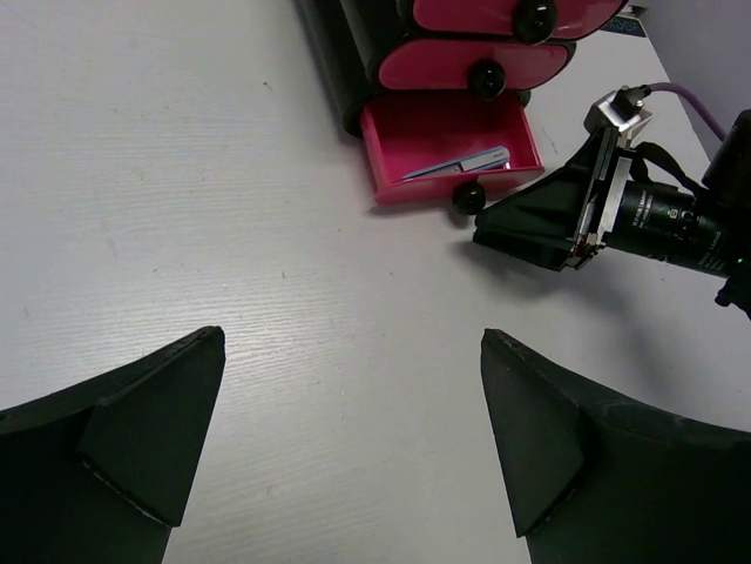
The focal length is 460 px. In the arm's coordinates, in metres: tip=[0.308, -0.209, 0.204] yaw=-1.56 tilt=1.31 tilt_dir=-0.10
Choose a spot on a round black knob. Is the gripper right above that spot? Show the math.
Round black knob: pixel (486, 82)
Where the gripper would land: (254, 412)
Error right in the picture ≈ 0.137 m
Error up in the picture ≈ 0.247 m
Picture right, in the arm's axes = (cos(yaw), sin(yaw)) = (cos(-1.56), sin(-1.56)) = (0.011, -1.000)
Picture up, in the arm's axes = (-sin(yaw), cos(yaw)) = (1.000, 0.011)
Move = error right × picture right + error up × picture up = 0.137 × (0.011, -1.000) + 0.247 × (1.000, 0.011) = (0.249, -0.134) m
New position = tip + move = (0.308, -0.209) + (0.249, -0.134) = (0.557, -0.343) m
Length of the move = √(0.249² + (-0.134)²) = 0.283 m
Lined up (within 0.02 m)? 0.283 ≥ 0.02, so no
